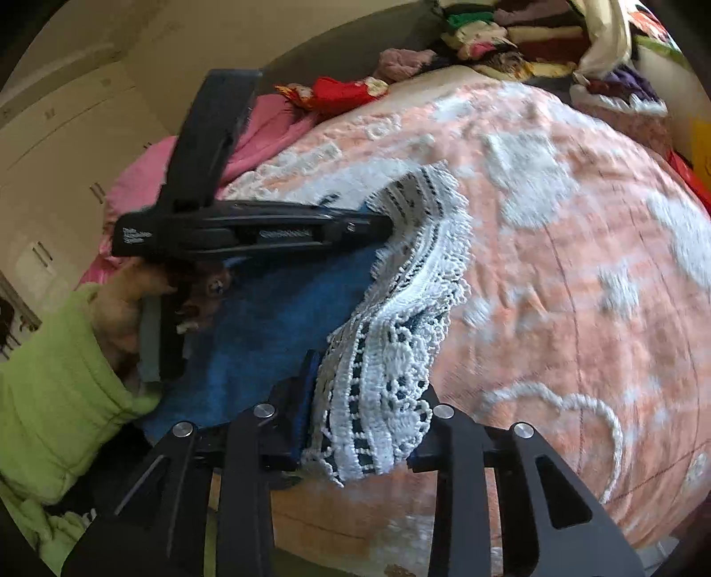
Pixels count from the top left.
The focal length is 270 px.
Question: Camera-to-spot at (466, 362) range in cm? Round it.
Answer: ~12cm

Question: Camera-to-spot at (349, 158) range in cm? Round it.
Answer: ~41cm

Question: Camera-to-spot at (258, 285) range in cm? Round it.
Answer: ~23cm

